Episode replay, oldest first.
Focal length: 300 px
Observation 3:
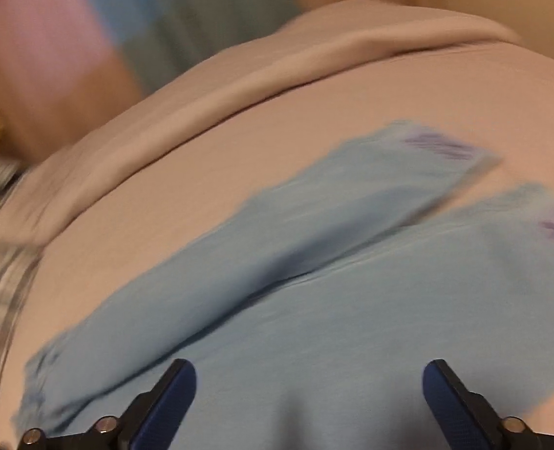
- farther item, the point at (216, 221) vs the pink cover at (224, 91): The pink cover at (224, 91).
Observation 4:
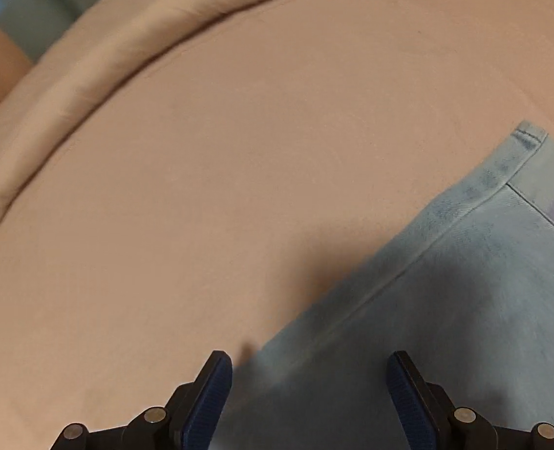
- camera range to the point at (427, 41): 5.8 inches.
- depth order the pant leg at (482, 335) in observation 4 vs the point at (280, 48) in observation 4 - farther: The point at (280, 48) in observation 4.
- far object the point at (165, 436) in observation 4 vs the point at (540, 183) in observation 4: The point at (540, 183) in observation 4.
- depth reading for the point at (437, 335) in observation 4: 3.5 inches.
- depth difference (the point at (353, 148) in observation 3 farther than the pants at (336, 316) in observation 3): 4.8 inches.
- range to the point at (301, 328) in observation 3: 7.3 inches.
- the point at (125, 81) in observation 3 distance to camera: 48.2 inches.
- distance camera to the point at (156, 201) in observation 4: 6.6 inches.
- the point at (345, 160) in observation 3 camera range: 11.5 inches.
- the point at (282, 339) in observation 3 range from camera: 7.4 inches.
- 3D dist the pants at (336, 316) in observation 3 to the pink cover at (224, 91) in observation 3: 22.1 inches.
